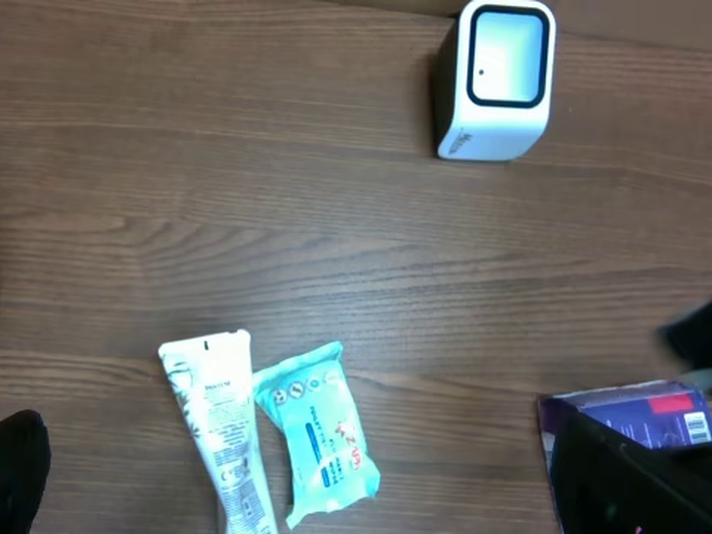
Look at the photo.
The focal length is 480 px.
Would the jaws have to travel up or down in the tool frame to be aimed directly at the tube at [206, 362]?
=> down
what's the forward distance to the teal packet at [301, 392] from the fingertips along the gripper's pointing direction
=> 234 mm
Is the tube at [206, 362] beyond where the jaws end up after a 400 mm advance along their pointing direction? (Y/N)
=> N
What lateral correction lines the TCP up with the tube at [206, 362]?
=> left: 69 mm
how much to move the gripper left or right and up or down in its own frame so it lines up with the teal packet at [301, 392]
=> right: 7 mm, down: 188 mm
